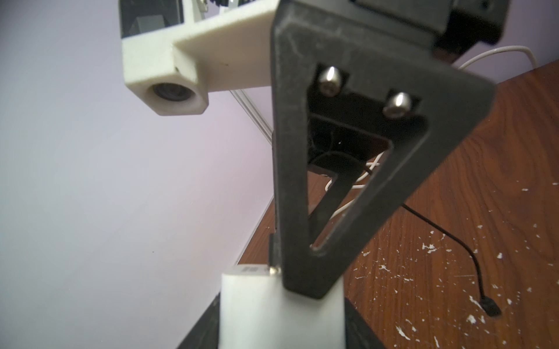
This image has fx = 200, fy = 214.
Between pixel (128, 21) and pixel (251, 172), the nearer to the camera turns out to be pixel (128, 21).
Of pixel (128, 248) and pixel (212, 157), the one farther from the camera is pixel (212, 157).
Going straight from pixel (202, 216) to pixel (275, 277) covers 534 mm.
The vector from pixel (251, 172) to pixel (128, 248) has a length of 394 mm.
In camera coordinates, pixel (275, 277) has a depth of 70 mm.
